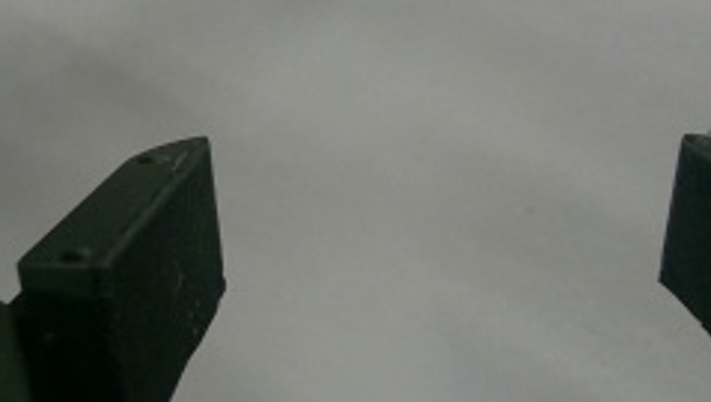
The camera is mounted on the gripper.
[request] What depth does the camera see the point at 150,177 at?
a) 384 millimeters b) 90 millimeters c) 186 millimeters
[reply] b)
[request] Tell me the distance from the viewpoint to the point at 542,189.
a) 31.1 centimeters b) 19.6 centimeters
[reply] b)
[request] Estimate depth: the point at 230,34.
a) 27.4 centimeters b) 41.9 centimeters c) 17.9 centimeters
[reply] a)
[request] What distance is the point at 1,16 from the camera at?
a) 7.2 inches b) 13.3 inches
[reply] b)
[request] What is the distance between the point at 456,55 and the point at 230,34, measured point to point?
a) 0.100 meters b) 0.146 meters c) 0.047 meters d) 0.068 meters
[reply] a)
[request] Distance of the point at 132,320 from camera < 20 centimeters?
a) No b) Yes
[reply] b)
